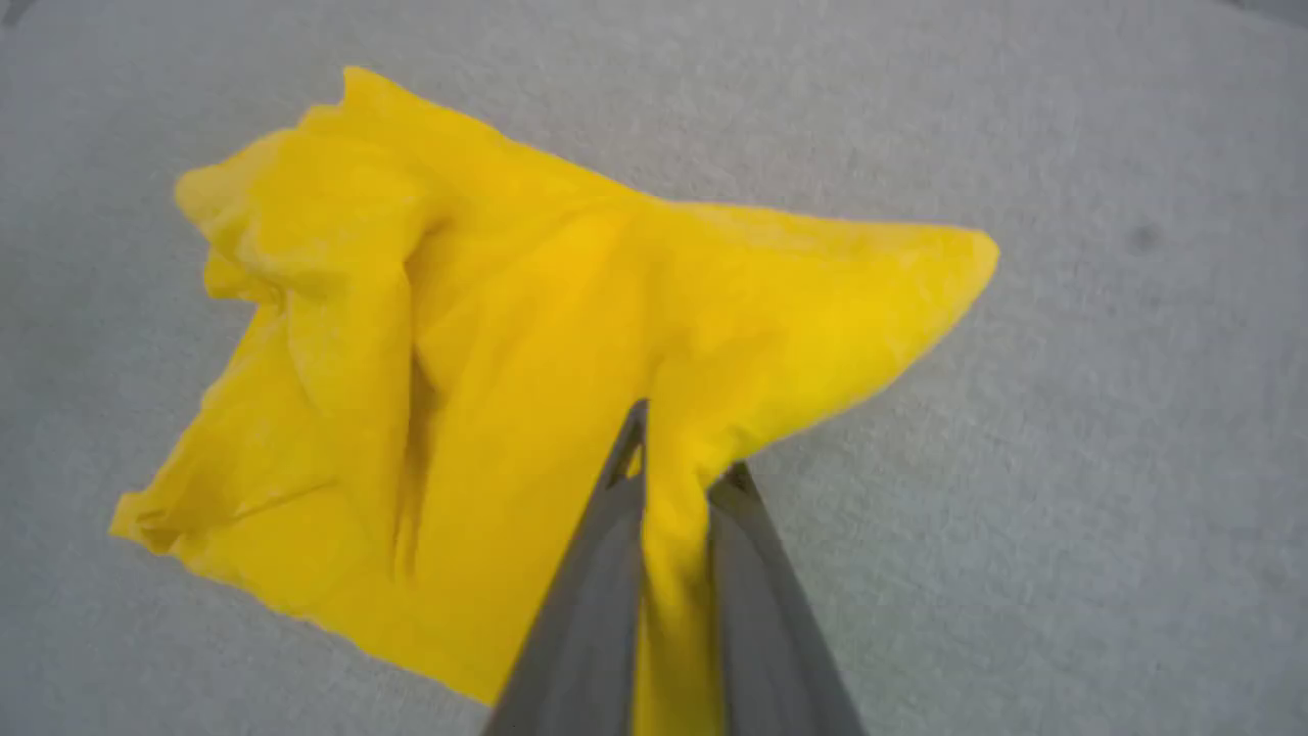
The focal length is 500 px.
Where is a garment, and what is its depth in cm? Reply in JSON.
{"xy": [489, 337], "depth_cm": 14.4}
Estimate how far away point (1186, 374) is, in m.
0.127
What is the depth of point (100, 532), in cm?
17.7
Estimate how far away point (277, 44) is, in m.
0.223
